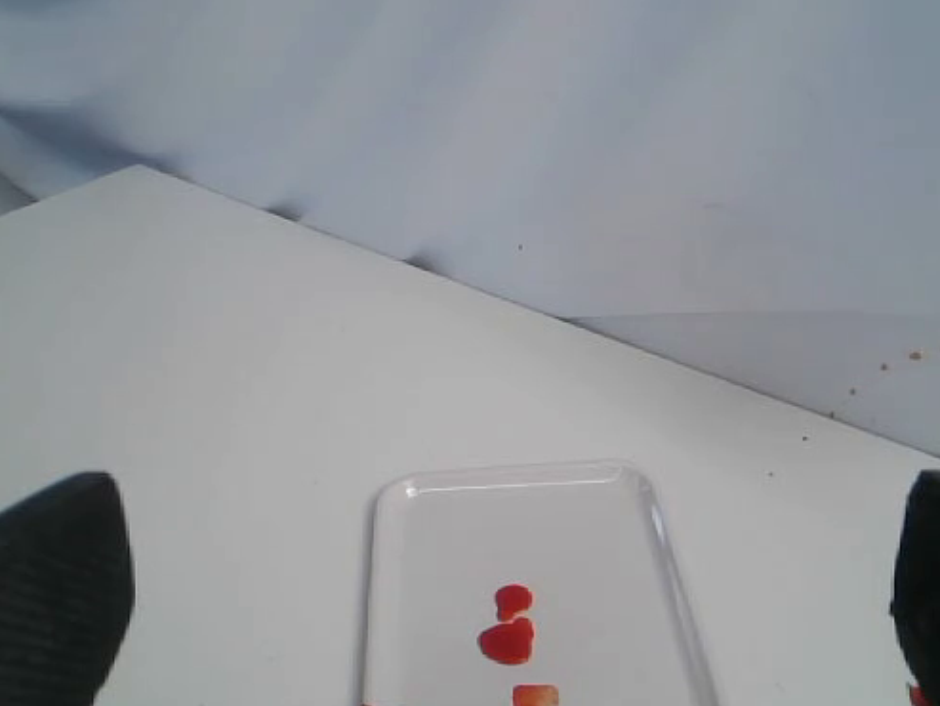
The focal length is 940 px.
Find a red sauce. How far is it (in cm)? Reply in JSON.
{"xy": [504, 643], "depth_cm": 55.3}
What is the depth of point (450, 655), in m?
0.55
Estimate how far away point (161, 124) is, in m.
1.07
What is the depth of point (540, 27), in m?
0.71
